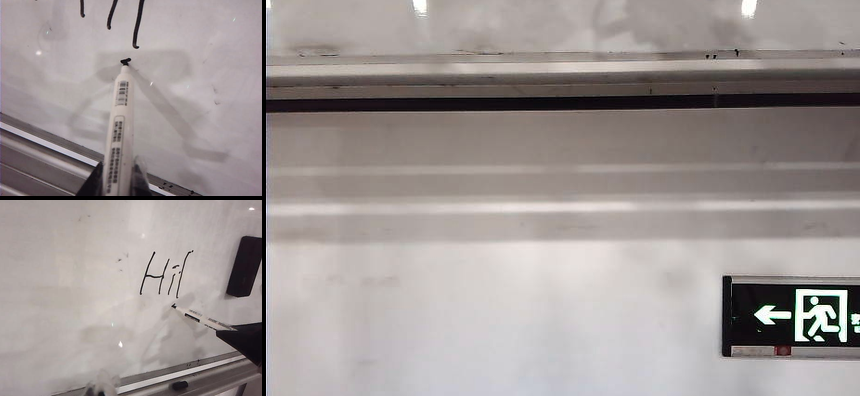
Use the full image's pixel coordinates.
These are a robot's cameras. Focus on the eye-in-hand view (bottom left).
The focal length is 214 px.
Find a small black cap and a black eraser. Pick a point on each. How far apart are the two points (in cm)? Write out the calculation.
Small black cap: pixel (179, 385), depth ≈ 47.7 cm
Black eraser: pixel (244, 266), depth ≈ 45.1 cm
Offset in the image plane ≈ 29.1 cm
Depth offset = 47.7 - 45.1 = 2.6 cm
Total distance = √(offset in the image plane² + depth offset²) = √(29.1² + 2.6²) = 29.2 cm
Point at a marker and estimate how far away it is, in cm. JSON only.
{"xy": [201, 318], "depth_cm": 38.1}
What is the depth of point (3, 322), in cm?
27.4
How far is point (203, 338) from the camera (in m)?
0.510
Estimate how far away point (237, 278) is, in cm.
46.4
